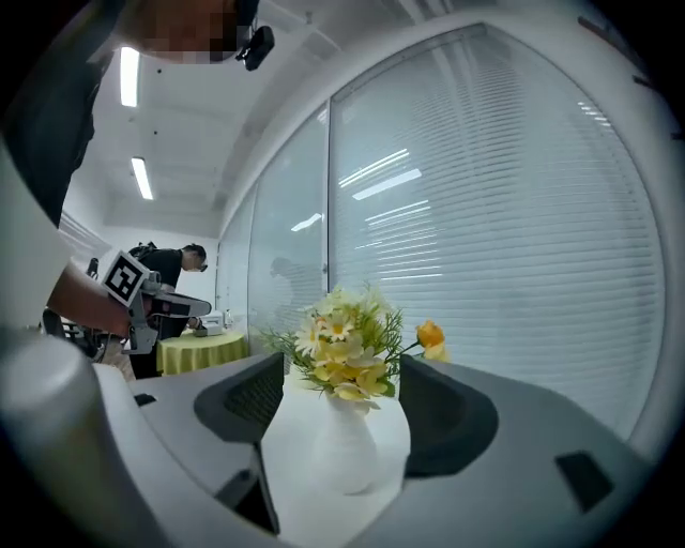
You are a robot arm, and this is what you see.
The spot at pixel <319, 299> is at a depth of 24.5 in.
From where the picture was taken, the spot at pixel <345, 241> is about 21.4 in away.
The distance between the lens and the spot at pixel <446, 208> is 12.7 in.
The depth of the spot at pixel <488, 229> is 10.2 in.
